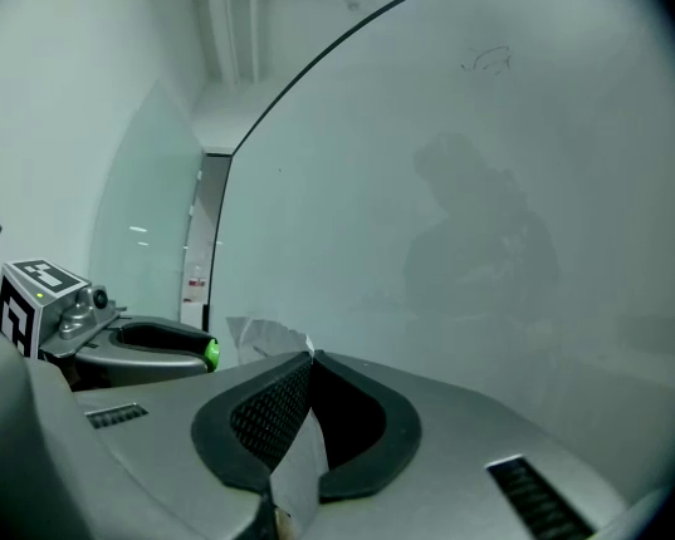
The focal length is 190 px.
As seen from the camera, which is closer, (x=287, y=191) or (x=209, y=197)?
(x=287, y=191)

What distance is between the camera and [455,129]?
0.114 metres

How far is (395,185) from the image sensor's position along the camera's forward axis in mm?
150

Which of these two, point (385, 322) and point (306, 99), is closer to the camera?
point (385, 322)

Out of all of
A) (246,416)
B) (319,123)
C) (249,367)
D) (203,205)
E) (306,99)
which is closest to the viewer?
(246,416)

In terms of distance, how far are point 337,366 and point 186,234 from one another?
1719mm

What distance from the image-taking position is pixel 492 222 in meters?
0.102

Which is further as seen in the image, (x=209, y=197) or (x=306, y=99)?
(x=209, y=197)

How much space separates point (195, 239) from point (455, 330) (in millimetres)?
1936

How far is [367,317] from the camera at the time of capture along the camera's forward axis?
0.159 meters

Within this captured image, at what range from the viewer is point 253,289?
0.310 meters

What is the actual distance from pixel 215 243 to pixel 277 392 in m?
0.632

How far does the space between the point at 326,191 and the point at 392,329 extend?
0.161 metres

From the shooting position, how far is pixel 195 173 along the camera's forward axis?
48.65 inches

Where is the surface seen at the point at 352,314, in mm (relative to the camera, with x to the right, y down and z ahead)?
(14, 40, 169)

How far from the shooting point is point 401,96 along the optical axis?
0.144 metres

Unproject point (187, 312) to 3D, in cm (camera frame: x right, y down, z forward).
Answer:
(-136.8, 41.7, 143.9)

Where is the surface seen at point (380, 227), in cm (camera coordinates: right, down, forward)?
(3.7, -3.5, 15.8)

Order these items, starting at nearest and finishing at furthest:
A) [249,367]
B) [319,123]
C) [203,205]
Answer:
[249,367]
[319,123]
[203,205]

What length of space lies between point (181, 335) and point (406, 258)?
210mm

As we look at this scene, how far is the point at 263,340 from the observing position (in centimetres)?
13.8

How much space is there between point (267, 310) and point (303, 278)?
0.319 feet

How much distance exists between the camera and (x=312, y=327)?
0.203m
